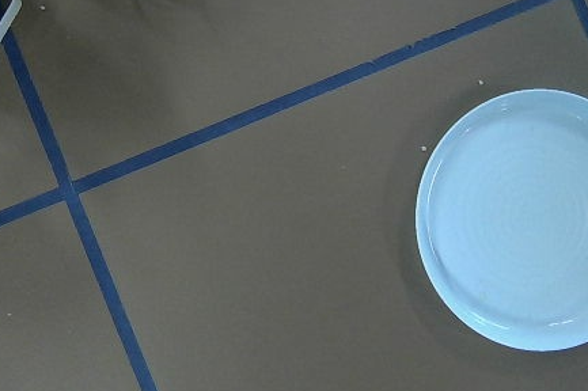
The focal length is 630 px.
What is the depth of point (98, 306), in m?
0.436
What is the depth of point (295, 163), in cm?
45.4
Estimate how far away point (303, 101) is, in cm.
45.7
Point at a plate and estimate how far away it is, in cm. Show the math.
Pixel: (542, 198)
Opposite edges: (540, 90), (540, 349)
Span in pixels = 349 - 90 = 259 px
Physical span ≈ 18.7 cm
Depth = focal length × physical span / span in pixels = 630 × 18.7 / 259 = 45.5 cm
